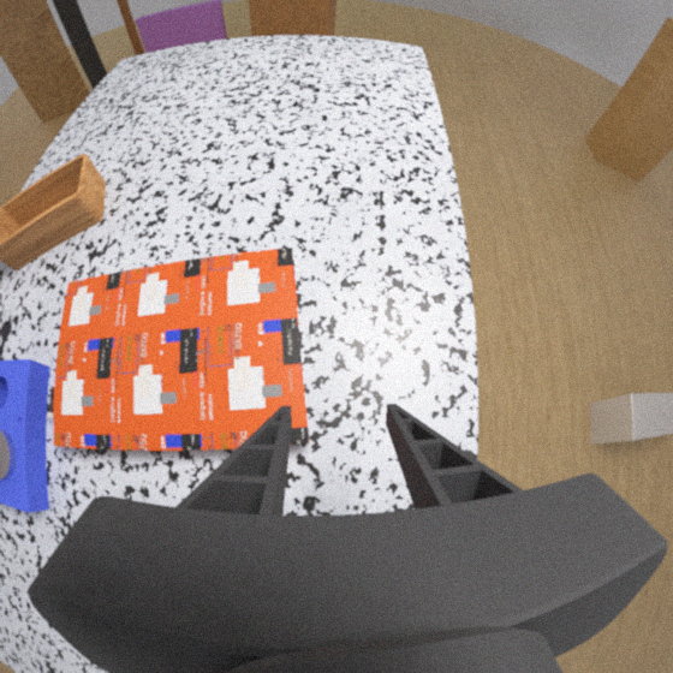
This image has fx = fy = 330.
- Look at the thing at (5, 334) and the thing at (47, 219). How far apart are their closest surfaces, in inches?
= 2.6
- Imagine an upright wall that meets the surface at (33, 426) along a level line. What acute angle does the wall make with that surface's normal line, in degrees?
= 90
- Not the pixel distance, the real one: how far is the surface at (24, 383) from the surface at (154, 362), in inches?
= 5.7
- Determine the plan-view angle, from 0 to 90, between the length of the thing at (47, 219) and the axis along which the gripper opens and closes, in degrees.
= 20
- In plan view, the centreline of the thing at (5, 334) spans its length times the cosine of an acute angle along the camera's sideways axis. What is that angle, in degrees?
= 79
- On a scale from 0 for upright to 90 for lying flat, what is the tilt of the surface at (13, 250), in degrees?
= 0
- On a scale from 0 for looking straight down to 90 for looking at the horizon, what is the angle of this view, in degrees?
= 18
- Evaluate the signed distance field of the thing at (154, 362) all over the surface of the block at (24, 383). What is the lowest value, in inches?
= 1.2
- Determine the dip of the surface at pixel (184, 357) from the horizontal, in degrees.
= 0
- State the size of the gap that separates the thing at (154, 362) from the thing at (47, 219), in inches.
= 3.2
